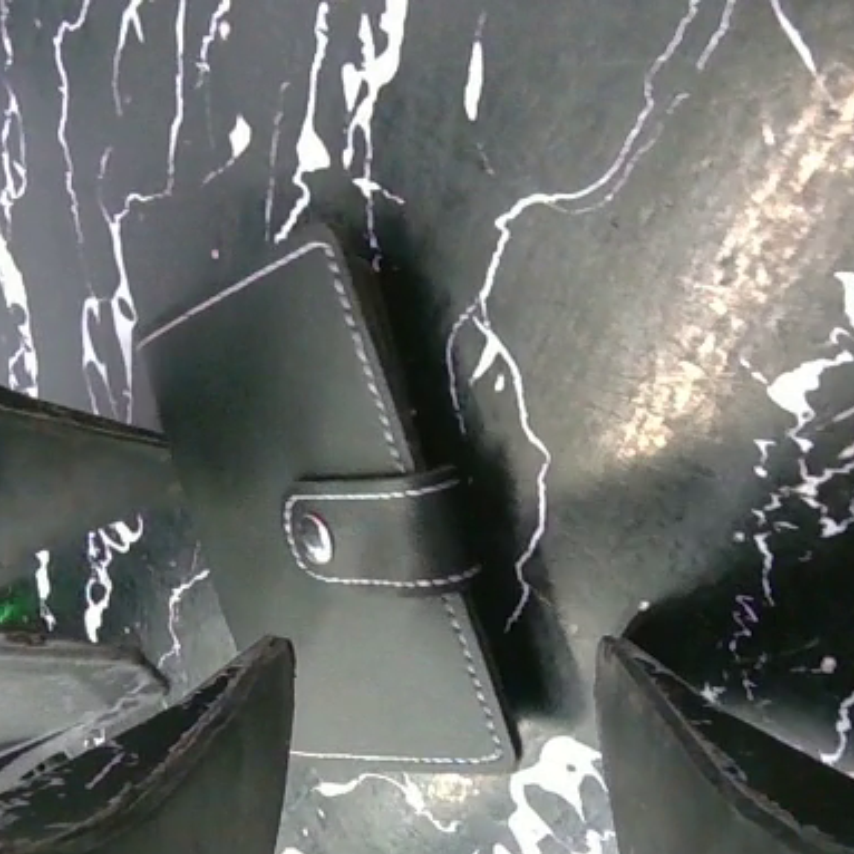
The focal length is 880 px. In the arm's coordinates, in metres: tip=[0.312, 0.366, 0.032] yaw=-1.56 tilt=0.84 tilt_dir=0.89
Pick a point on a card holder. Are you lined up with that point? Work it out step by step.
Card holder: at (324, 518)
Where the gripper would land if lowered vertically: (494, 632)
Gap right in the picture ~ -0.034 m
Gap up in the picture ~ 0.016 m
Picture right, in the arm's axes = (cos(yaw), sin(yaw)) = (cos(-1.56), sin(-1.56)) = (0.011, -1.000)
Picture up, in the arm's axes = (-sin(yaw), cos(yaw)) = (1.000, 0.011)
Move = gap right * picture right + gap up * picture up = -0.034 * (0.011, -1.000) + 0.016 * (1.000, 0.011) = (0.016, 0.034) m
Goal = tip + move = (0.312, 0.366) + (0.016, 0.034) = (0.328, 0.400) m
Length of the move = sqrt(0.016**2 + 0.034**2) = 0.038 m
Lined up (within 0.02 m)? 0.038 >= 0.02, so no
